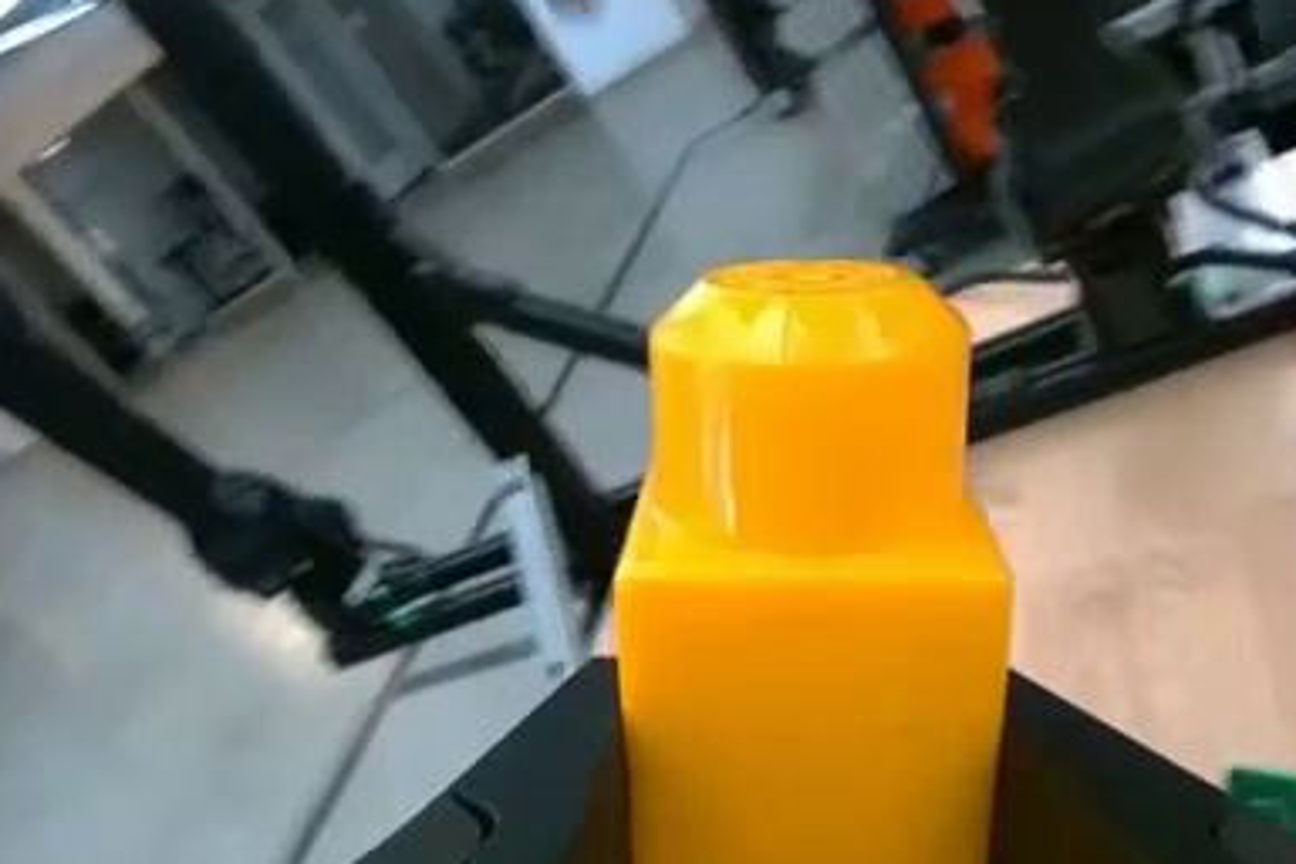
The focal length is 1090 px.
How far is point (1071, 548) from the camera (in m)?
0.51
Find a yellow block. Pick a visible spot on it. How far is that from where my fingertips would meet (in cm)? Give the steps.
Where the fingertips would meet: at (802, 705), depth ~ 10.9 cm
Yellow block: at (811, 595), depth ~ 8.5 cm
Ahead = object depth - fingertip depth = 8.5 - 10.9 = -2.4 cm
Right of the fingertips ~ -0.2 cm
Down from the fingertips ~ -1.3 cm
Distance = sqrt(ahead**2 + right**2 + down**2) = sqrt((-2.4)**2 + (-0.2)**2 + (-1.3)**2) = 2.7 cm
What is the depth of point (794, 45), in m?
2.56
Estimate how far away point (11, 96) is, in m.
4.88
